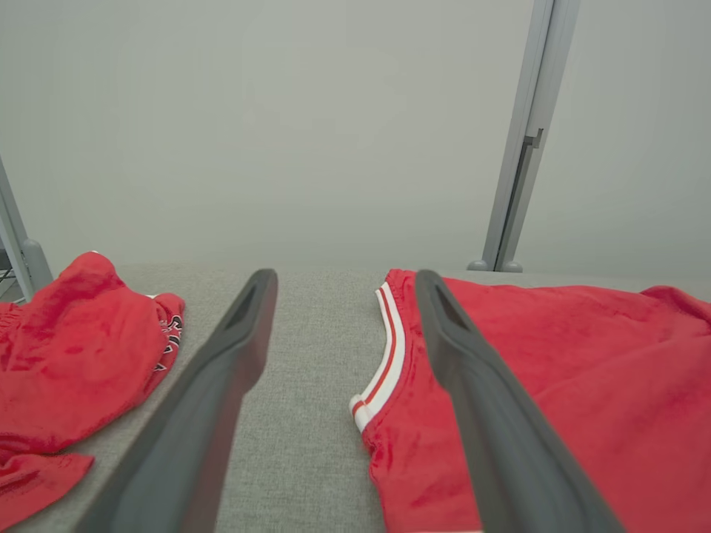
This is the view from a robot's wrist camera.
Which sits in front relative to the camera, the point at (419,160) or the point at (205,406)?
point at (205,406)
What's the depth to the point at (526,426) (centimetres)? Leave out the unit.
6.3
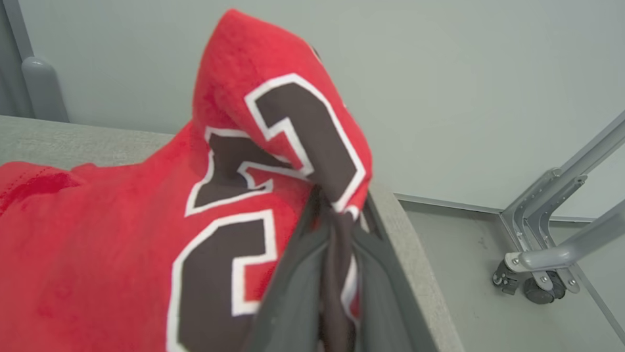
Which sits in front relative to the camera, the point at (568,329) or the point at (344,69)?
point at (344,69)
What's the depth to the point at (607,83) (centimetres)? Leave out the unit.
54.9
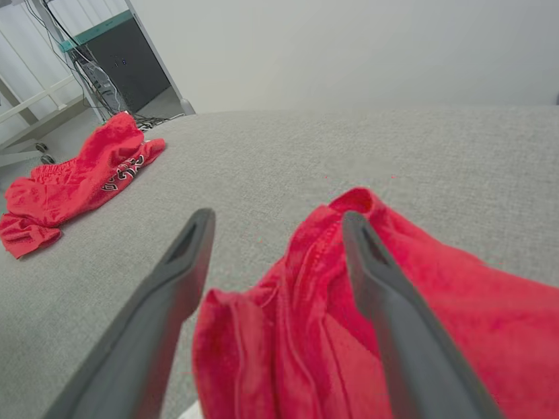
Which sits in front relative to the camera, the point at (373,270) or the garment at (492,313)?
point at (373,270)
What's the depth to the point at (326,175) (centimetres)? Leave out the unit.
26.7
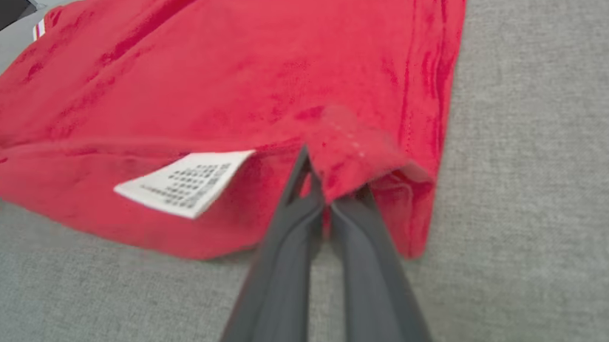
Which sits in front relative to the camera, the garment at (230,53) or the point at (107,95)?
garment at (230,53)
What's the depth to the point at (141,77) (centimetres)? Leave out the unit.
24.4
